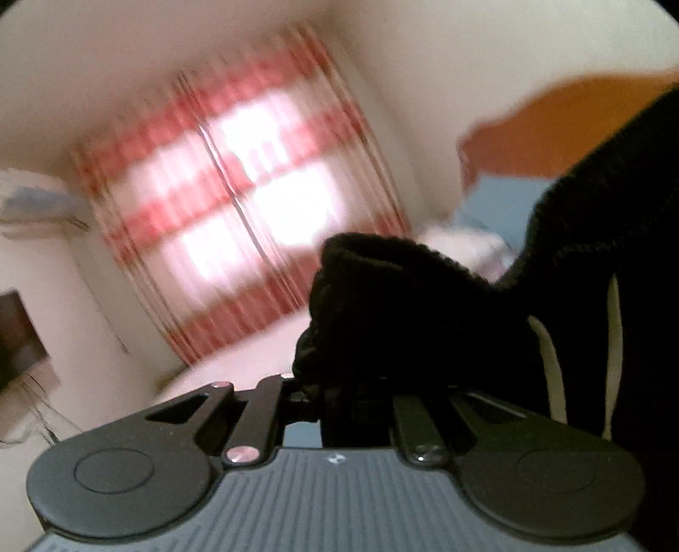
Which has more distance from the camera: pixel x=471, y=195 or pixel x=90, y=245? Answer in a sentence.
It would be pixel x=90, y=245.
Which lies at a shorter distance from the camera: pixel x=356, y=46 or pixel x=473, y=31? Answer in a sentence.
Pixel x=473, y=31 is nearer.
What's the camera depth reading for pixel x=515, y=59? Tell me briefly.
0.96 m, roughly.
Measure the straight-line distance from pixel x=515, y=59 to pixel x=356, y=46. Answer in a sentence.
It's about 1.58 m.
